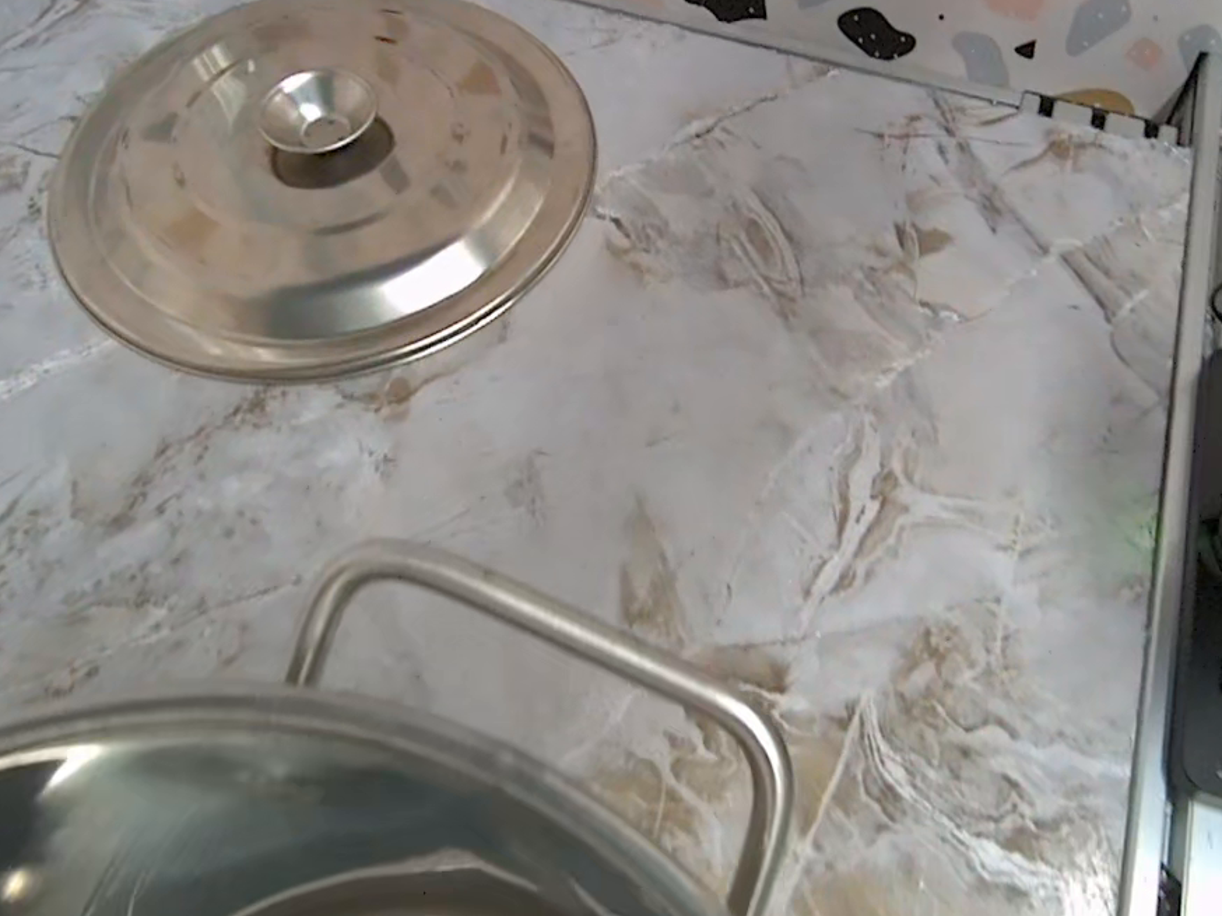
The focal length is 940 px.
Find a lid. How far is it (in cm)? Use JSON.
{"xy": [323, 178], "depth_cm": 44.4}
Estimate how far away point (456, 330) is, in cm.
42.4
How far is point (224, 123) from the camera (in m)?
0.460
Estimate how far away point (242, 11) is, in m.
0.510
